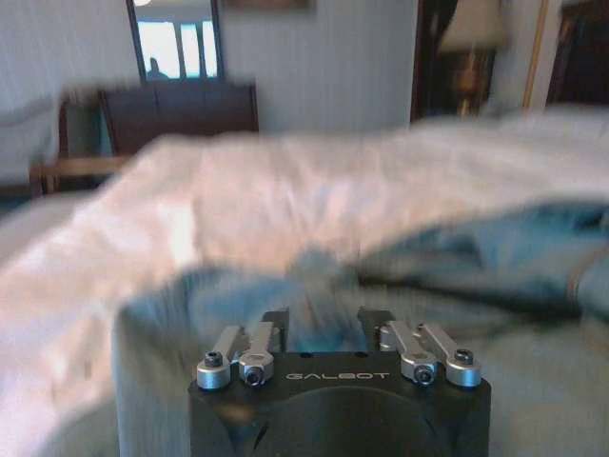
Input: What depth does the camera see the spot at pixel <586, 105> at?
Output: The depth is 1.84 meters.
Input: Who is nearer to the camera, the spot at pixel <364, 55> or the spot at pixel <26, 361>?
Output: Closer: the spot at pixel <26, 361>
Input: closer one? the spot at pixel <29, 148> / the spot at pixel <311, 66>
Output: Should be the spot at pixel <29, 148>.
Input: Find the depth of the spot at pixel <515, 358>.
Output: Somewhere near 0.36 meters.
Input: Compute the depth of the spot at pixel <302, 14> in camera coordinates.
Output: Somewhere near 3.22 meters.
